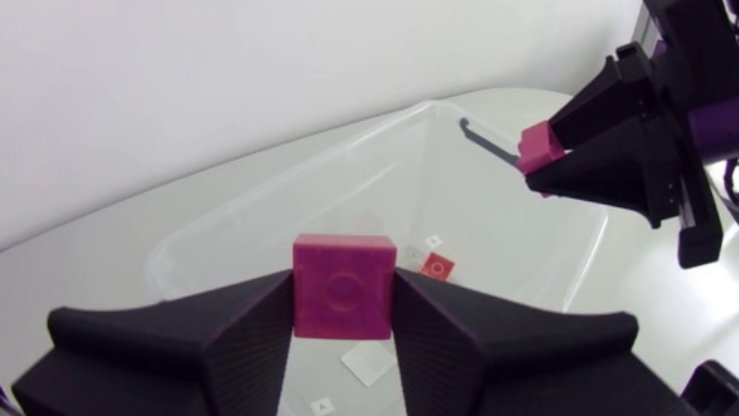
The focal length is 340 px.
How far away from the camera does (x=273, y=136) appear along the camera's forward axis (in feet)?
1.699

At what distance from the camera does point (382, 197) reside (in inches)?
11.97

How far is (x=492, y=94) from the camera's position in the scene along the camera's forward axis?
0.690 m

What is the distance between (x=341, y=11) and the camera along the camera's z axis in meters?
0.429

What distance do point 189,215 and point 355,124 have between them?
312 millimetres

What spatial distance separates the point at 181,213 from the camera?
41.1 centimetres

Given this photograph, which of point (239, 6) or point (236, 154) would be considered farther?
point (236, 154)

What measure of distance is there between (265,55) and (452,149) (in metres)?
0.290

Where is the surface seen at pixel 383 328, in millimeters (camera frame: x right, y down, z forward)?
(5, 38, 102)

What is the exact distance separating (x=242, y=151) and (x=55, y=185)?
12.32 inches

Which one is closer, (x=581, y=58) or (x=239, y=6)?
(x=239, y=6)

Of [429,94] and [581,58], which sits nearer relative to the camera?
[429,94]

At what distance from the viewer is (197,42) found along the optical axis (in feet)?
1.146

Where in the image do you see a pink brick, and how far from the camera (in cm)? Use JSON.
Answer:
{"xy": [344, 287], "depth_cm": 10.0}

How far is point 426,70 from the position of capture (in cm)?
60.0

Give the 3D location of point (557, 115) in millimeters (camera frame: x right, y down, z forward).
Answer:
(118, -55, 181)

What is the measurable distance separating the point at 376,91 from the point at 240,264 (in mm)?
442

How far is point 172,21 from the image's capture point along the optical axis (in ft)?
1.020
